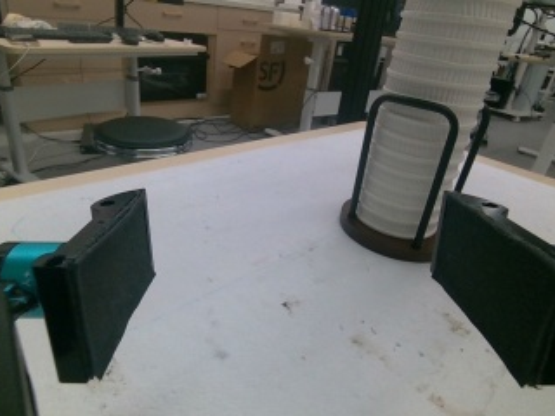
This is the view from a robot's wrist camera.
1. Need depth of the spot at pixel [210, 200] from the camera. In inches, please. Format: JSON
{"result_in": 14.8}
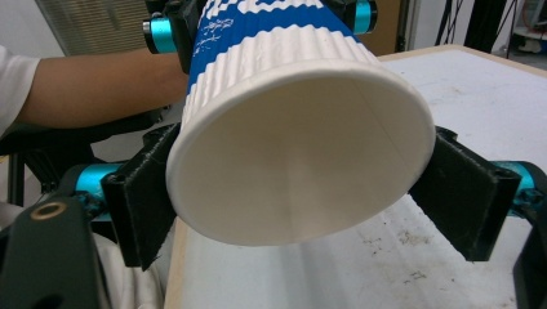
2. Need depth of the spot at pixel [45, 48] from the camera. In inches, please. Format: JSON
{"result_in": 71.1}
